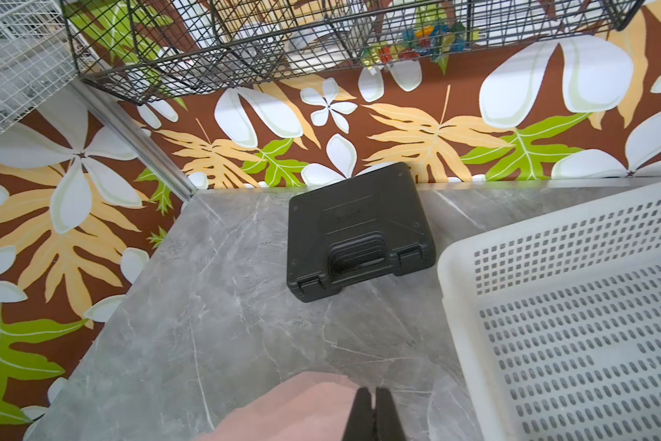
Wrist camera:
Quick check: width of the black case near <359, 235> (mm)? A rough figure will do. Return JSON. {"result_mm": 224}
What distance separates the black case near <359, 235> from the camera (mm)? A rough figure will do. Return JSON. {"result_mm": 441}
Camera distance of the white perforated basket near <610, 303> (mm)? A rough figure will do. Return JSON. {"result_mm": 358}
